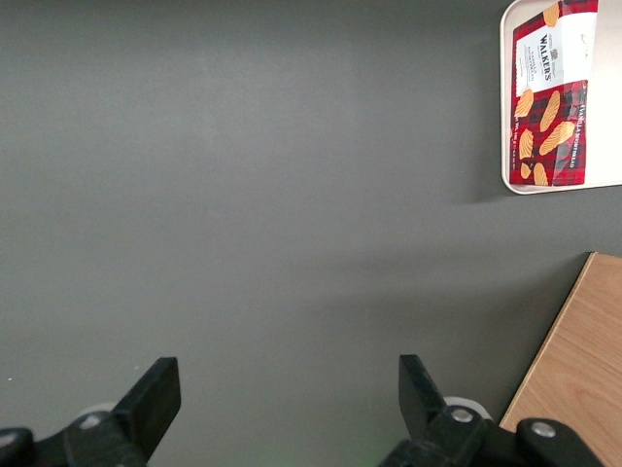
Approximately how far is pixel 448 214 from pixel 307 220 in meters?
0.212

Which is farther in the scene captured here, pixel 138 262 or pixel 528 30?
pixel 138 262

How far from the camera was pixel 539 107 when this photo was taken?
483mm

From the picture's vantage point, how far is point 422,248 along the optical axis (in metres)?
0.576

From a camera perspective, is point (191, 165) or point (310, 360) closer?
point (191, 165)

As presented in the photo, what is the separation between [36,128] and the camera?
0.543 metres

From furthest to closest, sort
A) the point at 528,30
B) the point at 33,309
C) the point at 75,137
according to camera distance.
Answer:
the point at 33,309 → the point at 75,137 → the point at 528,30

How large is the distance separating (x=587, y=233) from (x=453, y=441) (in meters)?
0.615

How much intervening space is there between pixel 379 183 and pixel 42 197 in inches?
19.91

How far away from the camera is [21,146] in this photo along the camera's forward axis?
1.798ft

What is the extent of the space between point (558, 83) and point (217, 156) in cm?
45.3

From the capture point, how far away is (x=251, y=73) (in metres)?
0.528

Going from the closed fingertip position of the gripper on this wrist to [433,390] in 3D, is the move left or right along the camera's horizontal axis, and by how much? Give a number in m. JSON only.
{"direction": "right", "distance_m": 0.050}

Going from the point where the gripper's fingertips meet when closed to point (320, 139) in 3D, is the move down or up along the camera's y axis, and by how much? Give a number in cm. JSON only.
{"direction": "up", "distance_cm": 19.5}

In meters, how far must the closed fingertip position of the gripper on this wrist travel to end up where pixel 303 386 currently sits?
0.498

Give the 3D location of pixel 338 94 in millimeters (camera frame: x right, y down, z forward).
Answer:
(35, -204, 533)

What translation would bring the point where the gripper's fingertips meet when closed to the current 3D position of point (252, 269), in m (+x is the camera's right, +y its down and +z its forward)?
(-0.083, -0.004, 0.420)

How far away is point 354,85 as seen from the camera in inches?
20.89

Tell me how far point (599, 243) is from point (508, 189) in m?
0.169

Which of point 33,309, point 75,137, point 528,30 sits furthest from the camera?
point 33,309

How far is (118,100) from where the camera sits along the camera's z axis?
21.08 inches

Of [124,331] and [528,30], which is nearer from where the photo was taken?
[528,30]

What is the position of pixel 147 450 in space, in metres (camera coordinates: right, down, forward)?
(-0.053, 0.067, 0.118)

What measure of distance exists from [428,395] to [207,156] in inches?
19.82

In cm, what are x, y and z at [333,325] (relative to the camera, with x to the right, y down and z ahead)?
(3.2, 13.8, 60.2)

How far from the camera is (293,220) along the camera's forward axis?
0.568m

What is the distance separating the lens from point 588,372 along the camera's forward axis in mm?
505
